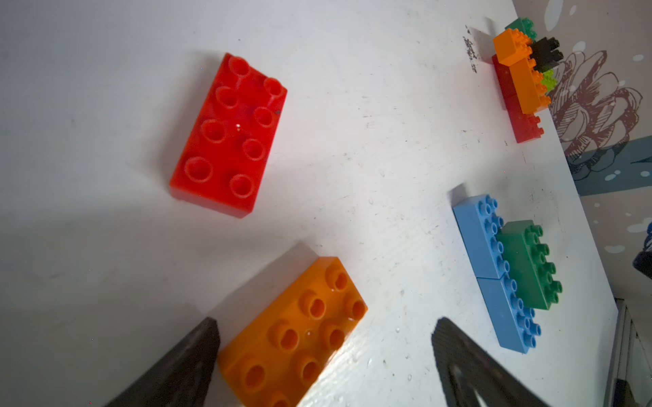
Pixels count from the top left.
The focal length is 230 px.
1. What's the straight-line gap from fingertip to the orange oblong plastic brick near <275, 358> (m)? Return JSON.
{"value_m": 0.022}
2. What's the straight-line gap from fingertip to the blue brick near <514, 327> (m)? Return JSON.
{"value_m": 0.193}
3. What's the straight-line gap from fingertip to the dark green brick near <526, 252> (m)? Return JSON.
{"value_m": 0.189}
